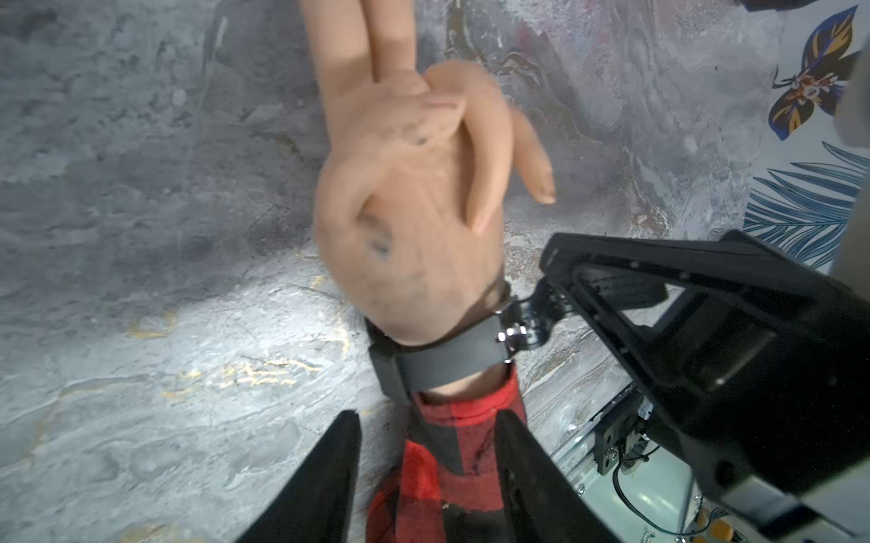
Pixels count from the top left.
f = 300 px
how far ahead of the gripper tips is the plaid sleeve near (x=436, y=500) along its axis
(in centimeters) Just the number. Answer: 2.4
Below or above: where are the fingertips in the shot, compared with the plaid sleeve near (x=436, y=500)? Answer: above
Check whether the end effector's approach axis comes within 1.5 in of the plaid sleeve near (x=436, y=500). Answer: no
